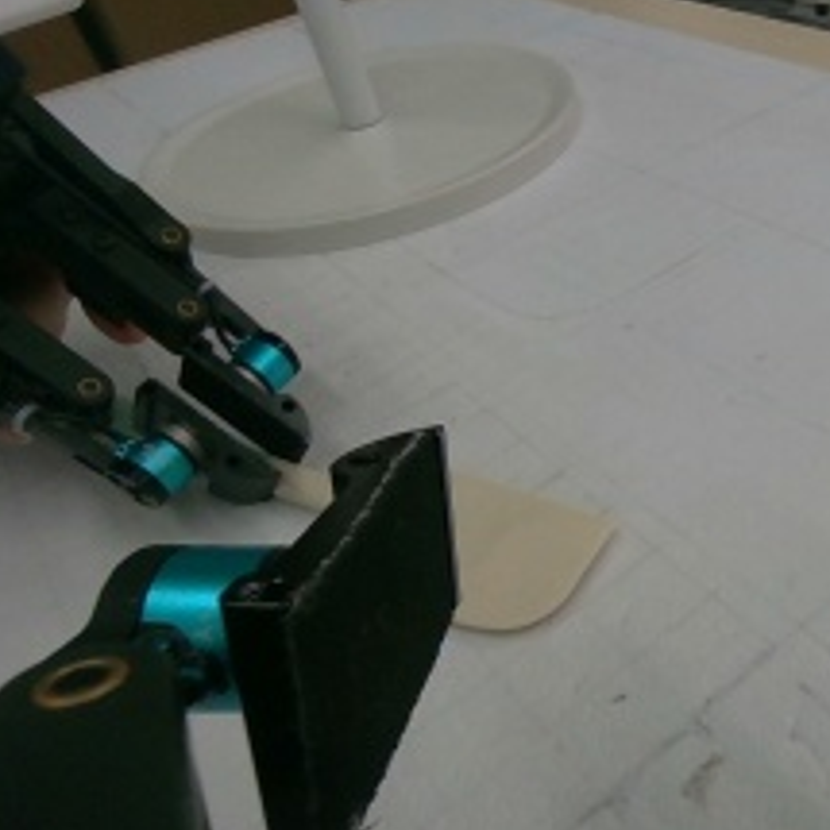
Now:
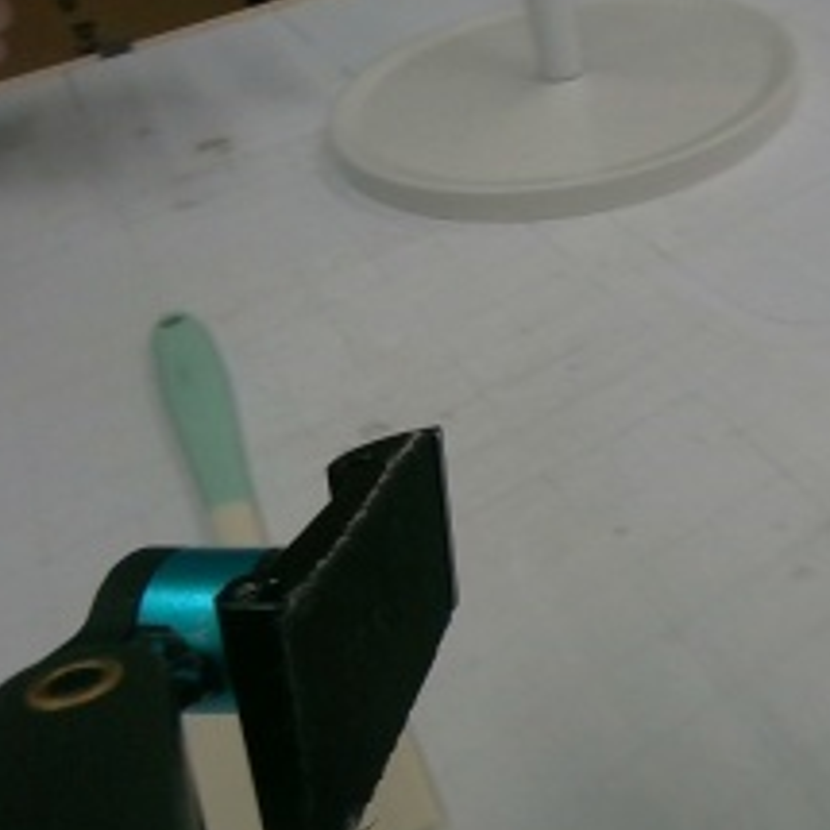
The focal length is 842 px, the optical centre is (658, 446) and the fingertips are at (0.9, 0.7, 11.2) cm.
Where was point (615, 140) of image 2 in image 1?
[403, 176]
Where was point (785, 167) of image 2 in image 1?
[558, 189]
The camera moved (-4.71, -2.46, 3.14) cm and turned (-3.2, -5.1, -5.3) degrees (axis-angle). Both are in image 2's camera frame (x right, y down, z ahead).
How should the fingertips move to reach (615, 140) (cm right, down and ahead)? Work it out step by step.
Same point in image 1: (403, 176)
Lens distortion: small
Without the rotation = (403, 176) rotated by (3.2, 5.1, 5.3) degrees = (506, 110)
Disparity in x = 506 - 615 = -109 px
Pixels from centre = 506 - 658 = -152 px
Depth = (focal length * move right - pixels from centre * move ahead) / disparity = (842 * (-4.71) - (-152) * 3.14) / (-109) = (-3965.82 - (-477.28)) / (-109) = -3488.54 / (-109) = 32.0 cm
Right of the camera = (x - centre x) * depth / focal length = (615 - 658) * 32.0 / 842 = -1.6 cm
Down from the camera = (y - centre y) * depth / focal length = (140 - 446) * 32.0 / 842 = -11.6 cm
Offset = (right, down, depth) - fingertips = (-1.6, -11.6, 32.0) - (0.9, 0.7, 11.2) = (-2.5, -12.3, 20.8) cm
If I closed now, would that point be between the fingertips? no
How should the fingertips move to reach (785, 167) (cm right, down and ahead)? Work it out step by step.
Same point in image 1: (558, 189)
Lens distortion: small
Without the rotation = (558, 189) rotated by (3.2, 5.1, 5.3) degrees = (659, 133)
Disparity in x = 659 - 785 = -126 px
Pixels from centre = 659 - 658 = 1 px
Depth = (focal length * move right - pixels from centre * move ahead) / disparity = (842 * (-4.71) - 1 * 3.14) / (-126) = (-3965.82 - 3.14) / (-126) = -3968.96 / (-126) = 31.5 cm
Right of the camera = (x - centre x) * depth / focal length = (785 - 658) * 31.5 / 842 = 4.8 cm
Down from the camera = (y - centre y) * depth / focal length = (167 - 446) * 31.5 / 842 = -10.4 cm
Offset = (right, down, depth) - fingertips = (4.8, -10.4, 31.5) - (0.9, 0.7, 11.2) = (3.9, -11.1, 20.3) cm
If I closed now, would that point be between the fingertips? no
